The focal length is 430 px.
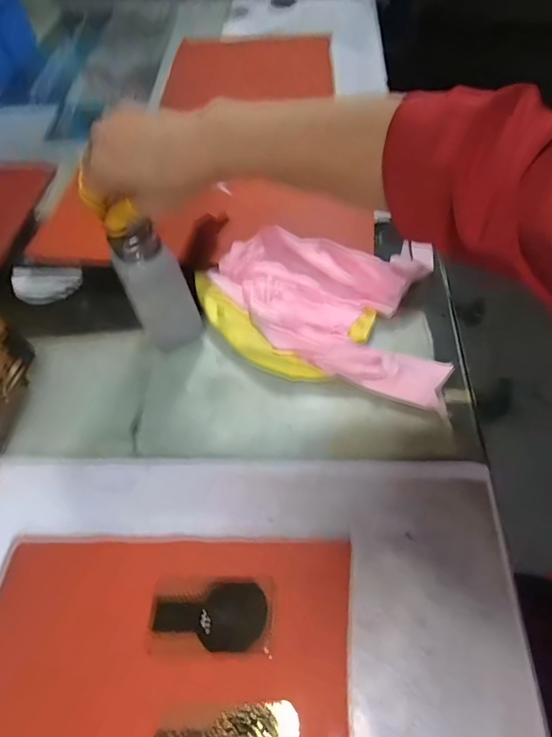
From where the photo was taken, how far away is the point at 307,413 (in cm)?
41.3

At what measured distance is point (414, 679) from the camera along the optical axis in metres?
0.27

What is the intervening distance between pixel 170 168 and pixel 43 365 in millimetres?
274

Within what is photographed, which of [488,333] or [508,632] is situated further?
[488,333]

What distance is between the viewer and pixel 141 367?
0.47 m

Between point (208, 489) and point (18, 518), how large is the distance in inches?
6.20

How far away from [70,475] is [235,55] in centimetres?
85.0

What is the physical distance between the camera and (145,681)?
28.8 centimetres

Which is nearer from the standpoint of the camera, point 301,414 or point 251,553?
point 251,553

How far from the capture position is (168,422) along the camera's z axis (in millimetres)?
419

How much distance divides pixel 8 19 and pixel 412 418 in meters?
1.00

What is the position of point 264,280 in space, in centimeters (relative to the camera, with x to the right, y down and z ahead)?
(-0.9, -9.3, 48.1)

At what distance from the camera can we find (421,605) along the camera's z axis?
29.3 centimetres

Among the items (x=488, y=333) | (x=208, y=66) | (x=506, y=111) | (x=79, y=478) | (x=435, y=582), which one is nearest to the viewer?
(x=506, y=111)

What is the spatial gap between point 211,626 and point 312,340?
0.27m

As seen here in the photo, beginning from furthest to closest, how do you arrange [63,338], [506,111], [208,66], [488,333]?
[488,333] → [208,66] → [63,338] → [506,111]

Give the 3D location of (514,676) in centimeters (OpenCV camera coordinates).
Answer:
(16.1, 20.8, 25.6)

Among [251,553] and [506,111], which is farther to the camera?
[251,553]

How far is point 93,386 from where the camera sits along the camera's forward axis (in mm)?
461

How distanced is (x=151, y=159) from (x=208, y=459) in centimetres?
23.7

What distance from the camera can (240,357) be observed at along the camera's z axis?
0.46 metres

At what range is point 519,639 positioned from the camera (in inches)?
10.47

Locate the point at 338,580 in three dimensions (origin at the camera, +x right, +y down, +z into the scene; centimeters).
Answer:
(4.9, 16.4, 31.1)
